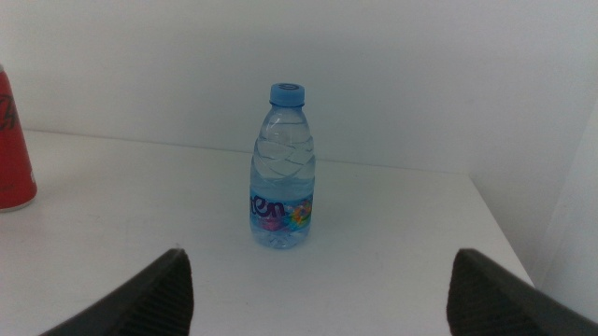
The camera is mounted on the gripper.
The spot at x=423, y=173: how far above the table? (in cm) Approximately 0.0 cm.
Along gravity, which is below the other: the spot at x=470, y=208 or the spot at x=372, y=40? The spot at x=470, y=208.
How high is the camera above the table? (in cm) Approximately 26.8 cm.
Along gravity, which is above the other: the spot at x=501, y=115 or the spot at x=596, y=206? The spot at x=501, y=115.
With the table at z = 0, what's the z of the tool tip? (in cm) Approximately 19.1 cm.
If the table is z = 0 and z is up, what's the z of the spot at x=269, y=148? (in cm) Approximately 11.5 cm.
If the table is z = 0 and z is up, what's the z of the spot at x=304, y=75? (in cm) Approximately 13.0 cm.
